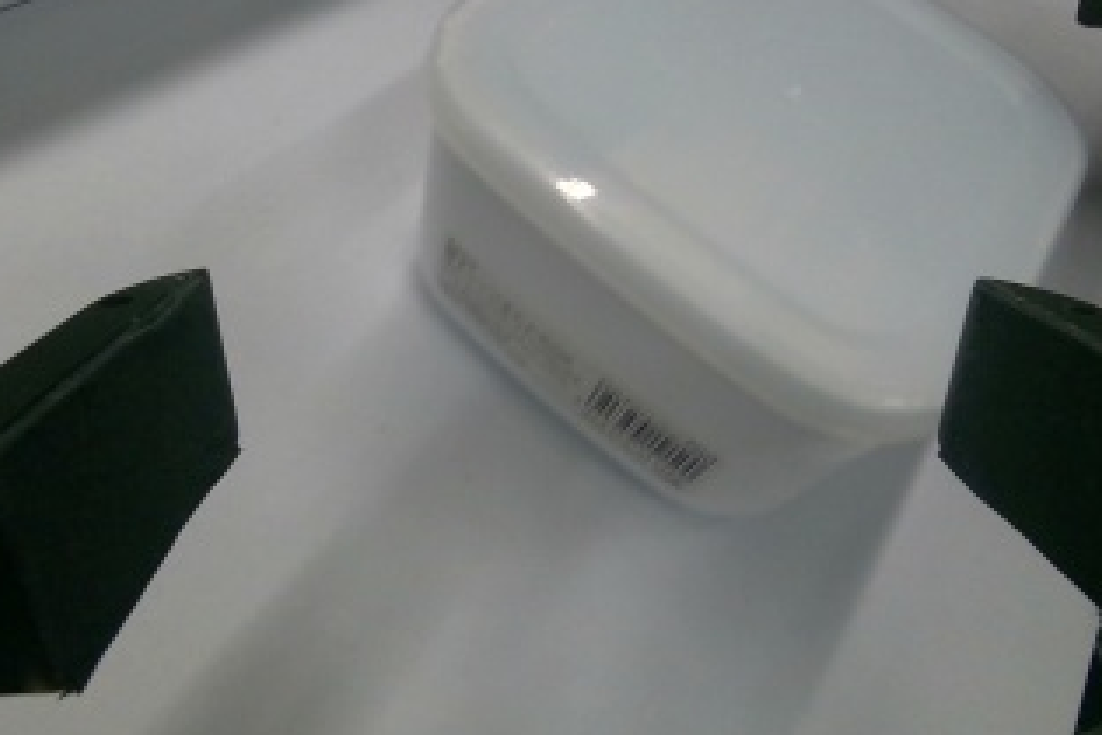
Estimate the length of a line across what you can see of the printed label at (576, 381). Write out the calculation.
Physical span ≈ 6.6 cm
Opposite edges: (441, 270), (695, 479)
Span in pixels = √((695 − 441)² + (479 − 270)²) = 329 px
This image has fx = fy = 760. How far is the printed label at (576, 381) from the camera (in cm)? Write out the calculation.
Distance from the camera = focal length × physical span ÷ span in pixels = 760 × 6.6 ÷ 329 = 15.2 cm
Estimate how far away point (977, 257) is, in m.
0.137
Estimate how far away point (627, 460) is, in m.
0.156
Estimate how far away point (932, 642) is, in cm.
16.3
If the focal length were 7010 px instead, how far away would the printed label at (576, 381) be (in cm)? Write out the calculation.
Distance from the camera = focal length × physical span ÷ span in pixels = 7010 × 6.6 ÷ 329 = 140.6 cm
